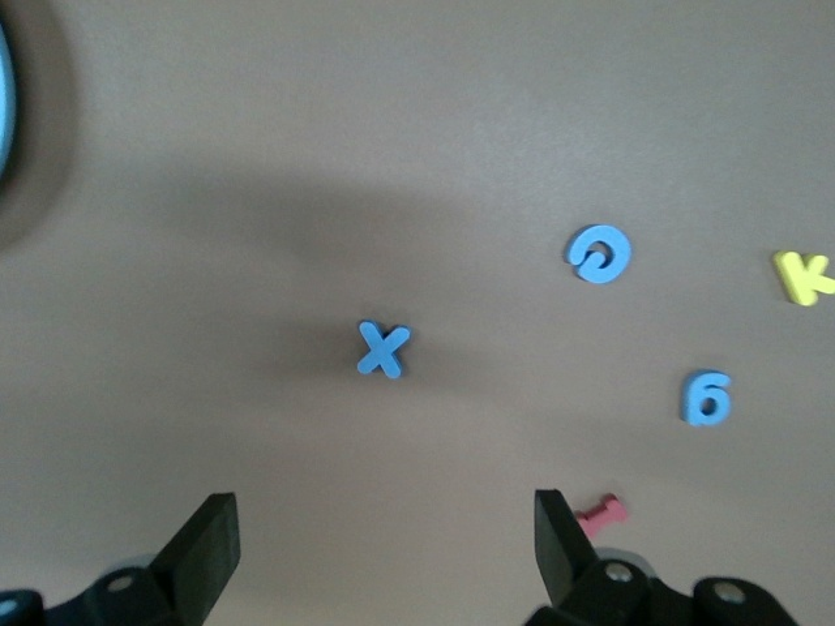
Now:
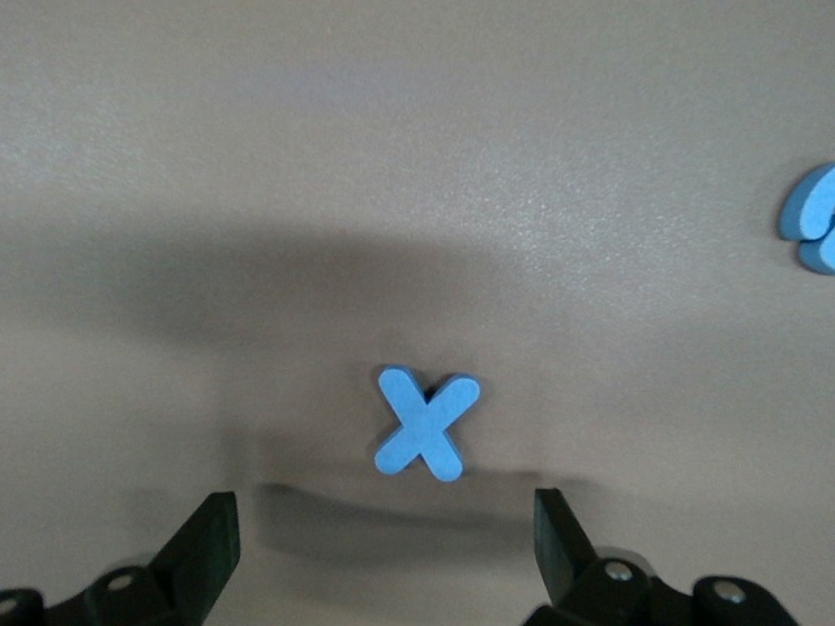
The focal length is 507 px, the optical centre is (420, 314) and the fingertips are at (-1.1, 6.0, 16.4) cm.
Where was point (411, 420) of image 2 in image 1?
[375, 348]
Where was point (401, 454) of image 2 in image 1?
[370, 364]
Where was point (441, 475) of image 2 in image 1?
[390, 375]
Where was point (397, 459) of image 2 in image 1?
[368, 366]
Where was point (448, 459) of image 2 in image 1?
[393, 367]
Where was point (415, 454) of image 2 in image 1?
[377, 364]
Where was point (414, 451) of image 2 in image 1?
[376, 363]
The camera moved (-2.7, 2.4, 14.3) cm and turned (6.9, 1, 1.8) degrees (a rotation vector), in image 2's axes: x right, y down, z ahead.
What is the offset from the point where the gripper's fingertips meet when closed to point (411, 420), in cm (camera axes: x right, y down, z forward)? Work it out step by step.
Match in image 1: (375, 348)
Lens distortion: small
Corrected for the turn = (375, 348) rotated by (-6.9, -1, -1.8) degrees = (367, 412)
Disparity in x = 367 - 411 = -44 px
Pixels from centre = 367 - 420 = -53 px
Depth = (focal length * move right - pixels from centre * move ahead) / disparity = (507 * (-2.7) - (-53) * 14.3) / (-44) = (-1368.9 - (-757.9)) / (-44) = -611 / (-44) = 13.9 cm
Right of the camera = (x - centre x) * depth / focal length = (411 - 420) * 13.9 / 507 = -0.2 cm
Down from the camera = (y - centre y) * depth / focal length = (420 - 314) * 13.9 / 507 = 2.9 cm
Offset = (right, down, depth) - fingertips = (-0.2, 2.9, 13.9) - (-1.1, 6.0, 16.4) = (0.9, -3.1, -2.5) cm
Between the fingers? no
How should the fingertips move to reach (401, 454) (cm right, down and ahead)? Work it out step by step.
Match in image 1: (370, 364)
Lens distortion: small
Corrected for the turn = (370, 364) rotated by (-6.9, -1, -1.8) degrees = (363, 429)
Disparity in x = 363 - 401 = -38 px
Pixels from centre = 363 - 420 = -57 px
Depth = (focal length * move right - pixels from centre * move ahead) / disparity = (507 * (-2.7) - (-57) * 14.3) / (-38) = (-1368.9 - (-815.1)) / (-38) = -553.8 / (-38) = 14.6 cm
Right of the camera = (x - centre x) * depth / focal length = (401 - 420) * 14.6 / 507 = -0.5 cm
Down from the camera = (y - centre y) * depth / focal length = (454 - 314) * 14.6 / 507 = 4.0 cm
Offset = (right, down, depth) - fingertips = (-0.5, 4.0, 14.6) - (-1.1, 6.0, 16.4) = (0.6, -2.0, -1.8) cm
Between the fingers? no
